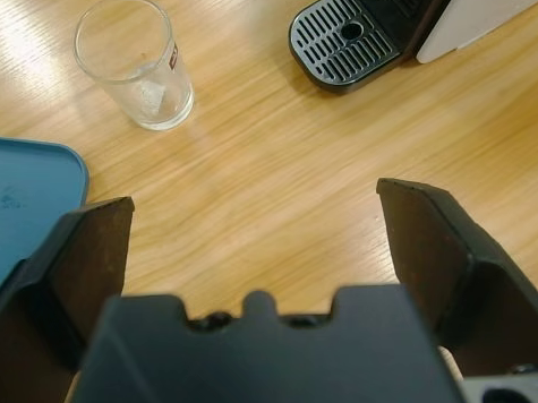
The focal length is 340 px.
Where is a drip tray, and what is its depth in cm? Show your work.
Position in the image: (341, 46)
Opposite edges: (311, 5), (367, 80)
Size in the image = √((367 - 311)² + (80 - 5)²) = 94 px
True size ≈ 8.5 cm
Distance from the camera = focal length · true size / size in the image = 340 · 8.5 / 94 = 30.7 cm
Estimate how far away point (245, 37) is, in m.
0.326
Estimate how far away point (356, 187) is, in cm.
29.7
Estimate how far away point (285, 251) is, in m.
0.291
